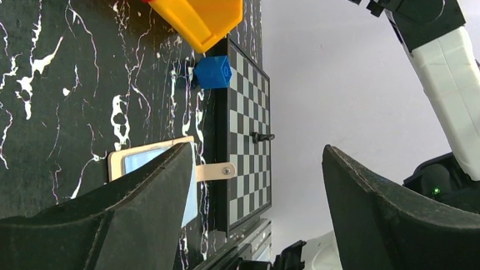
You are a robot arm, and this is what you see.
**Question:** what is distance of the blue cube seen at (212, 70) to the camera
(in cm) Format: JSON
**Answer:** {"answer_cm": 43.5}

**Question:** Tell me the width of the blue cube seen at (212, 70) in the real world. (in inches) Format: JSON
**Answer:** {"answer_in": 2.0}

